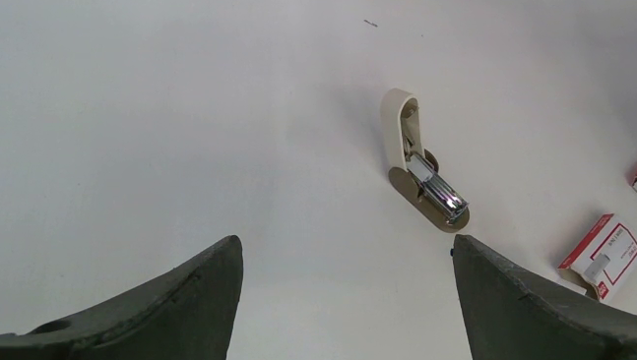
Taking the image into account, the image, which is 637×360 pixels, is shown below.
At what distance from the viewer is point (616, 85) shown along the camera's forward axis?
377 millimetres

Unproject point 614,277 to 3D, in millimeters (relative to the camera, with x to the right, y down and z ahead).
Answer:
(212, 70, 282)

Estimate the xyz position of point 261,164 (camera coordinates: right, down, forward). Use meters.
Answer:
(-0.039, -0.010, 0.301)

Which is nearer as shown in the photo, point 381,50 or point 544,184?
point 544,184

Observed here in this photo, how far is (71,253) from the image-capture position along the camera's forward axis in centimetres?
26.3

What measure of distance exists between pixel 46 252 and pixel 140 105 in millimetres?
112

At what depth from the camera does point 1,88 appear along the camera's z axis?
0.30m

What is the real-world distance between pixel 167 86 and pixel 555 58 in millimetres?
337

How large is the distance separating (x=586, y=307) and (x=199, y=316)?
88 mm

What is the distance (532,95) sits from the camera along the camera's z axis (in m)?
0.36

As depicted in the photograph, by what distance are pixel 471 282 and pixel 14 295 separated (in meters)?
0.25

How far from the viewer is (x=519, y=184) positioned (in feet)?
1.05

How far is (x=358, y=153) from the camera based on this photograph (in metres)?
0.31

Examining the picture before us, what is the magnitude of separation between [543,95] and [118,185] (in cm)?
34.4

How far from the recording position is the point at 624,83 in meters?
0.38

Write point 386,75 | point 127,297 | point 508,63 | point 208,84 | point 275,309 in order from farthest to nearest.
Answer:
point 508,63 > point 386,75 > point 208,84 > point 275,309 > point 127,297

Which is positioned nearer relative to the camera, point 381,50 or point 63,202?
point 63,202

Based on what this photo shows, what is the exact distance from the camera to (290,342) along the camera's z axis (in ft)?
0.84

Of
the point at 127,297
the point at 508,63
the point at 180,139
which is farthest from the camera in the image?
the point at 508,63

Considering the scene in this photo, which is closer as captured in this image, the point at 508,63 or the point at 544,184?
the point at 544,184

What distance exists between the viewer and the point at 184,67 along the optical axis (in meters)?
0.33

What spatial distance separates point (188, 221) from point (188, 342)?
0.611ft

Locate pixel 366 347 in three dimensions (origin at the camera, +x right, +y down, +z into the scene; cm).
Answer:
(3.0, 10.5, 25.9)
